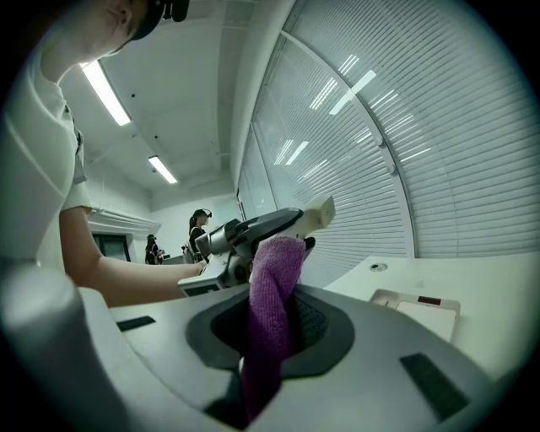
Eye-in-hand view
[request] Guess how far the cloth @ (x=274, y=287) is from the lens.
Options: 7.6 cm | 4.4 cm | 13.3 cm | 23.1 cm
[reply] 7.6 cm
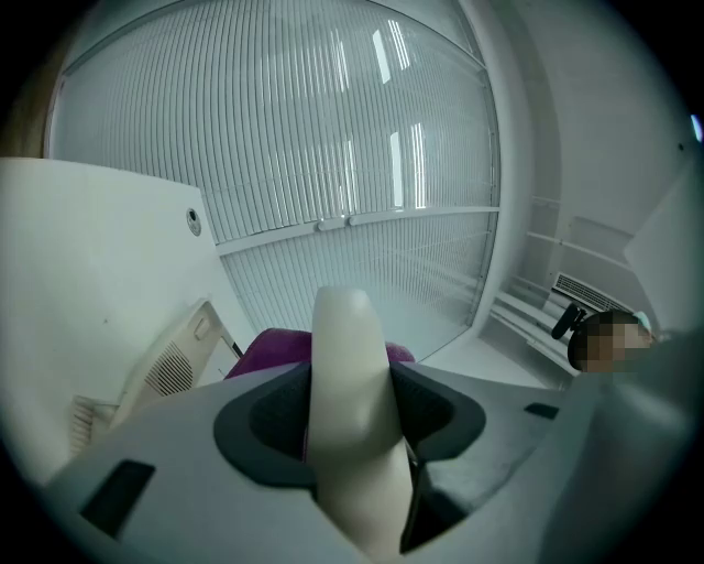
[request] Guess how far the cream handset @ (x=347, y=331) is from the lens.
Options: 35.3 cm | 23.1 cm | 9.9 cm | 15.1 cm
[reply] 9.9 cm
